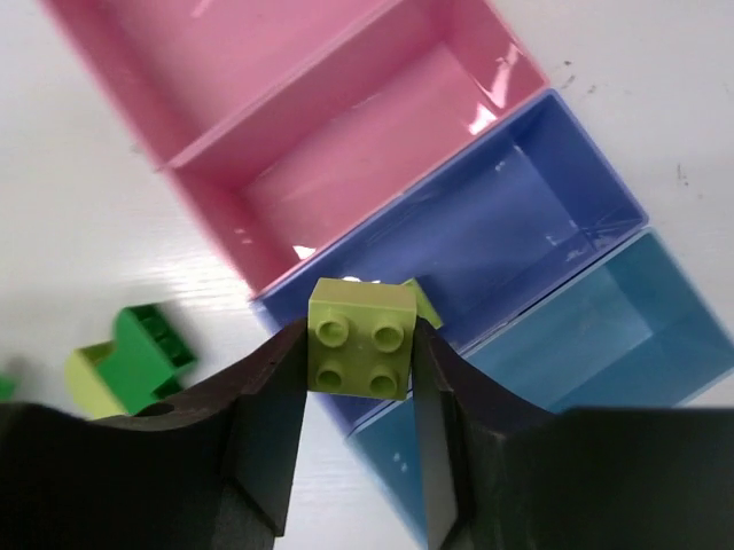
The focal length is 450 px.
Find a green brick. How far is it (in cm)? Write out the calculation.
Location: (360, 321)
Edge pixels: (354, 394), (365, 284)
Size in the image = sqrt((365 - 354)^2 + (394 - 284)^2) = 111 px
Actual size: about 3.4 cm
Depth = focal length * actual size / size in the image = 450 * 3.4 / 111 = 13.8 cm
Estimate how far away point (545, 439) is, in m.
0.042
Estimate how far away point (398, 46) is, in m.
0.240
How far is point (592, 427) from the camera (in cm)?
3.6
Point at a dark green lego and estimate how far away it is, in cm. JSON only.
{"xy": [146, 363], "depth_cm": 25.1}
